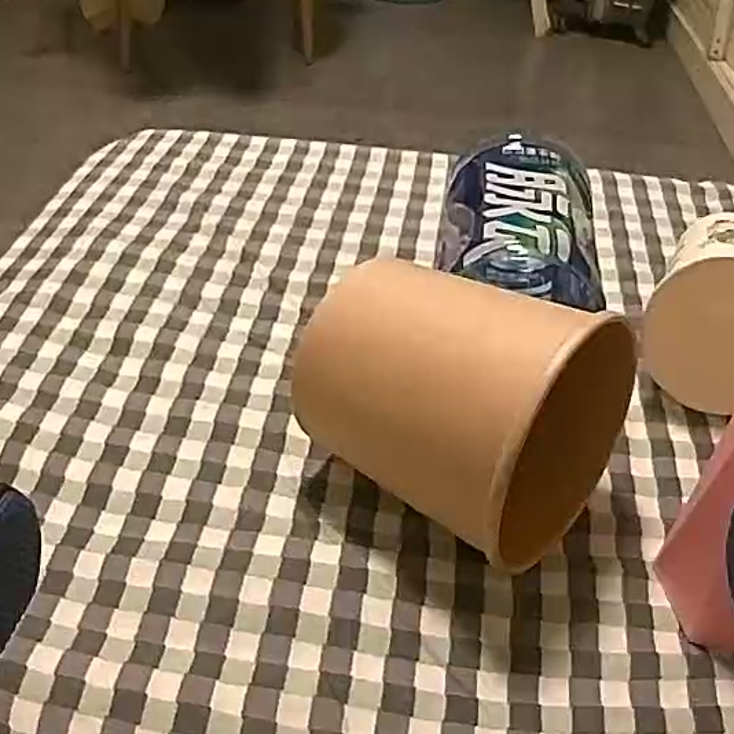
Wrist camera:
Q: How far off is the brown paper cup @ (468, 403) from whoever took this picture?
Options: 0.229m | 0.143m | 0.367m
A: 0.229m
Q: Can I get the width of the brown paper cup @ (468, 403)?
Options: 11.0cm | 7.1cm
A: 7.1cm
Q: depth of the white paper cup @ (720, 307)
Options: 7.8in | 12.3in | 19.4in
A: 12.3in
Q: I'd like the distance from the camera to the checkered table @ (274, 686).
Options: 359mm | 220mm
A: 220mm
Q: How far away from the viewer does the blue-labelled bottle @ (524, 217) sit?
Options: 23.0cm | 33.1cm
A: 33.1cm
